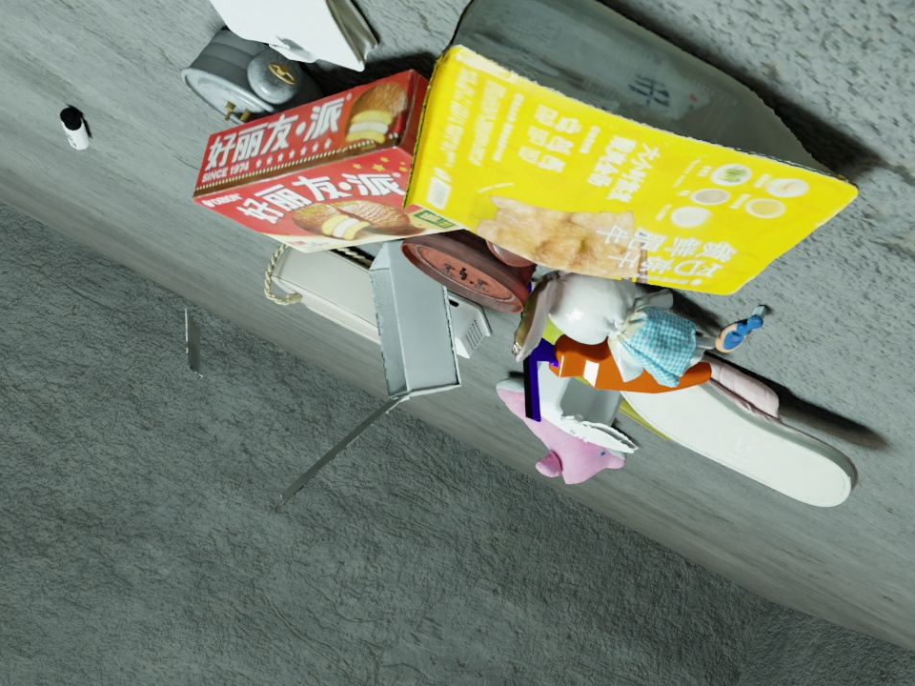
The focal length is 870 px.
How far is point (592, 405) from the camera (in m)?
0.997
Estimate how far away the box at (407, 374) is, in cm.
94.0
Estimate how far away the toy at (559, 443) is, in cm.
143.3
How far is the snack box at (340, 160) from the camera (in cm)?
65.5
